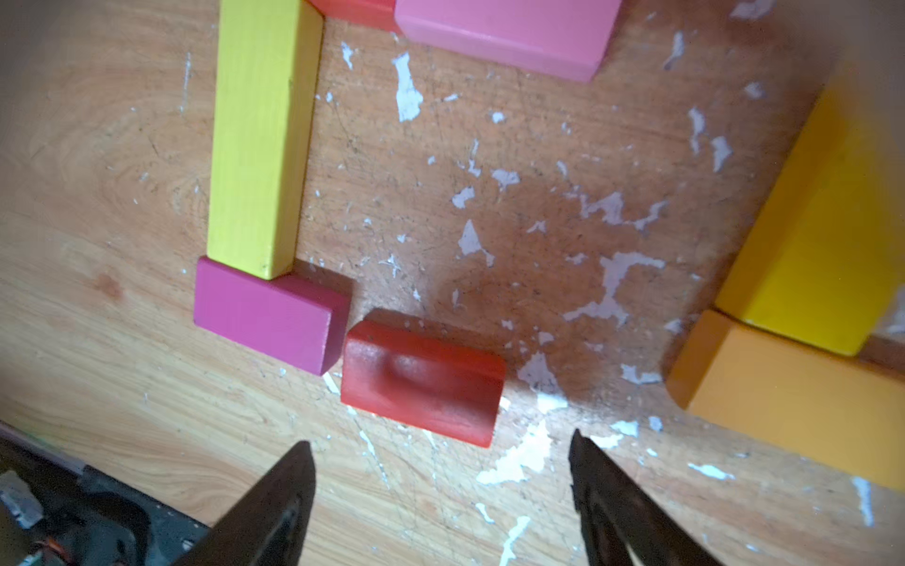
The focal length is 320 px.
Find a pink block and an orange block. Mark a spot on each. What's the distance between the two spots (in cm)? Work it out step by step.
Pink block: at (509, 28), depth: about 8.8 cm
Orange block: at (793, 397), depth: about 9.1 cm
Gap in the image plane: about 12.7 cm
Depth gap = 9.1 - 8.8 = 0.3 cm
Distance = sqrt(gap in the image plane^2 + depth gap^2) = sqrt(12.7^2 + 0.3^2) = 12.7 cm
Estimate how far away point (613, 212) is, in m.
0.105
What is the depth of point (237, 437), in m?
0.161
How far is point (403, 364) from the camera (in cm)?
11.6
